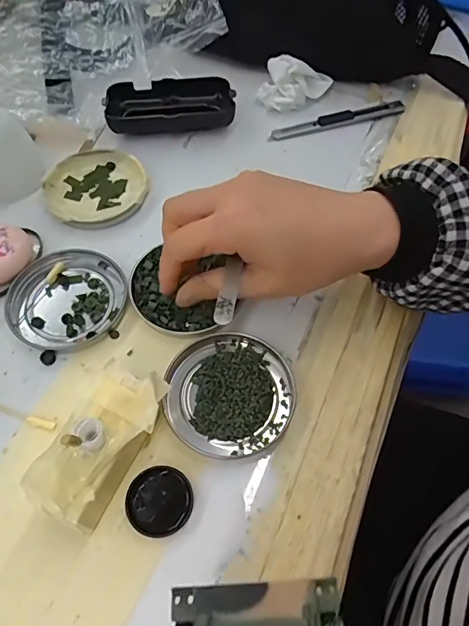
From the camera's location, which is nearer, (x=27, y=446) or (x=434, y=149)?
(x=27, y=446)

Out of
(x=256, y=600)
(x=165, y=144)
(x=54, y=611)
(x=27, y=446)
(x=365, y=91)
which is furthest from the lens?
(x=365, y=91)

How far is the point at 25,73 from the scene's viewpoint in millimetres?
418

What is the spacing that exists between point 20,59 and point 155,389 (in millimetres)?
347

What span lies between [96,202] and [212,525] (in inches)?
10.09

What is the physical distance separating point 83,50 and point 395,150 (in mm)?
303

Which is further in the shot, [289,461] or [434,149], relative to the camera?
[434,149]

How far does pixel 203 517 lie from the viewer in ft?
0.834

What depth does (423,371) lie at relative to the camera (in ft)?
3.318

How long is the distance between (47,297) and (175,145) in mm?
179

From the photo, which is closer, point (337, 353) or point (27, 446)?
point (27, 446)

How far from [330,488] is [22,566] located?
0.555ft

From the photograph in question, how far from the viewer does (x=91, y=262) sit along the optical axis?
1.109 feet

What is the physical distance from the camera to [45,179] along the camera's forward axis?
372 millimetres

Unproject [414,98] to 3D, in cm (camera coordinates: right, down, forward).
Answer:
(17.1, -20.4, 44.2)

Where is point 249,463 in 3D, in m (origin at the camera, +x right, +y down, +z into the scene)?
(0.009, 0.087, 0.269)

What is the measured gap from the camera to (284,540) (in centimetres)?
25.0

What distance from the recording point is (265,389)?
28.7 cm

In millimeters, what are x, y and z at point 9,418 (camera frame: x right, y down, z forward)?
(-136, 64, 282)

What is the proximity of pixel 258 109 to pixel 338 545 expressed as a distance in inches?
14.28

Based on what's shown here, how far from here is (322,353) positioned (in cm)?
30.9

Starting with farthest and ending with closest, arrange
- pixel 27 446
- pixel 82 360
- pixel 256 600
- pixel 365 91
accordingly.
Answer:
pixel 365 91
pixel 82 360
pixel 27 446
pixel 256 600

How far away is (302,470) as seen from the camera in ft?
0.884
